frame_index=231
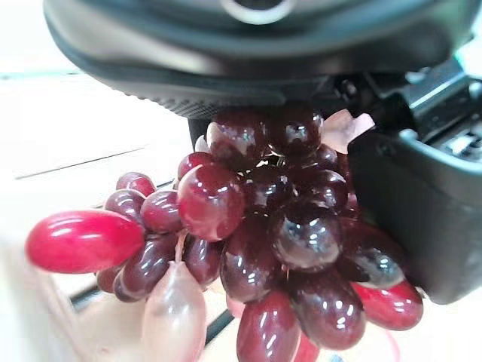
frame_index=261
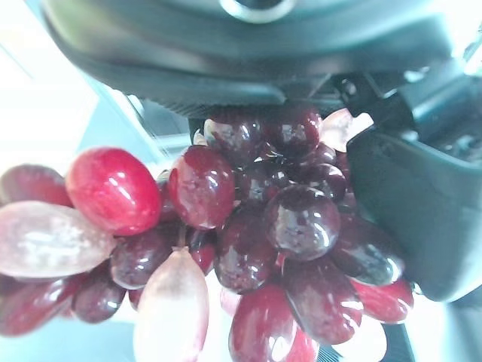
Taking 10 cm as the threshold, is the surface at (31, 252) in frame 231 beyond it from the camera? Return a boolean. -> false
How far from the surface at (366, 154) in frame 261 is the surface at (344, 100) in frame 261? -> ~1.6 cm
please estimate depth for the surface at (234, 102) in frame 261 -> ~6.3 cm
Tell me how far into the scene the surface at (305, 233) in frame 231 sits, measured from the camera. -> ~6.3 cm
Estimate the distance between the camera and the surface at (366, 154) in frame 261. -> ~6.5 cm
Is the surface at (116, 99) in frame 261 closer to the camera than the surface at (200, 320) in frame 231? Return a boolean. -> false
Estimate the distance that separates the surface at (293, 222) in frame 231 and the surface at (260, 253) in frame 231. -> ~1.5 cm
